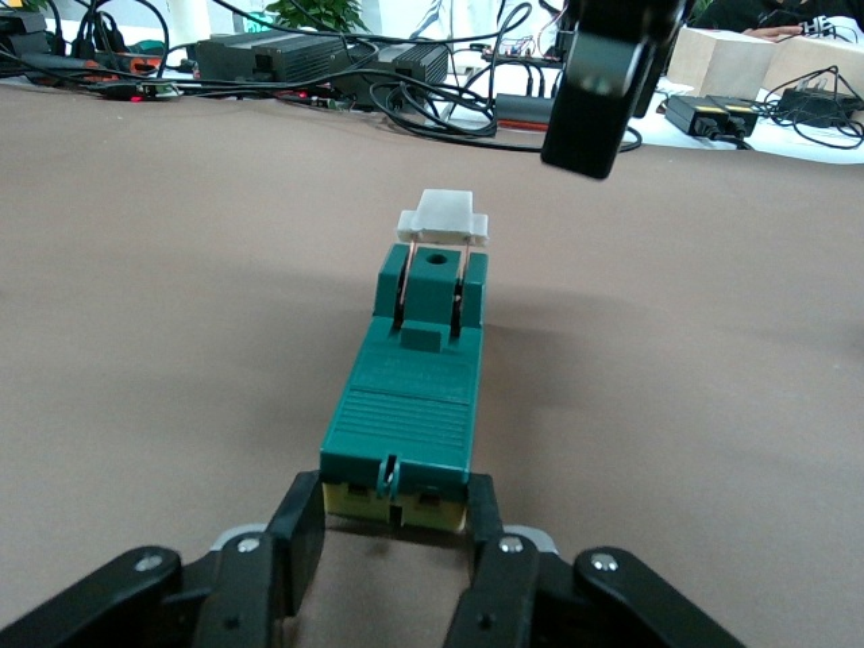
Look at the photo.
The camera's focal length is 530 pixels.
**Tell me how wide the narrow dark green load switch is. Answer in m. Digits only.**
0.042

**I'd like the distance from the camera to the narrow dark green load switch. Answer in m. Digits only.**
0.150

